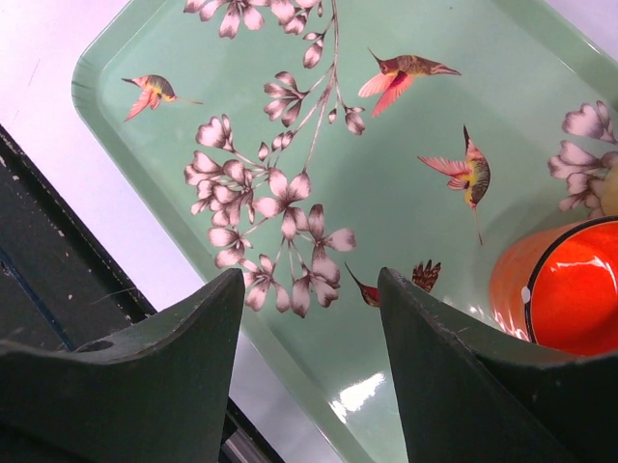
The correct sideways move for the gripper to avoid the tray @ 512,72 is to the left.
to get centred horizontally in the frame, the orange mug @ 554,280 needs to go left.
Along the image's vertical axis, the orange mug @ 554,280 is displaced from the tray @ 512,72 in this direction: down.
